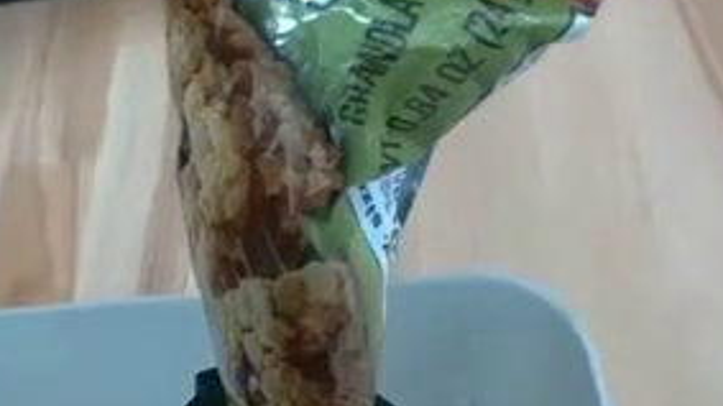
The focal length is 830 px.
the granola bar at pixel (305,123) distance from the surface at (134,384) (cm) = 18.3
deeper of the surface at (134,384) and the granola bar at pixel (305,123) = surface at (134,384)
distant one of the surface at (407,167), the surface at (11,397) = surface at (11,397)
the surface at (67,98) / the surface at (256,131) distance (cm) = 32.5
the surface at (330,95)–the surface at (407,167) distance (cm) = 1.0
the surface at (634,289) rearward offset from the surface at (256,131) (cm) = 22.0
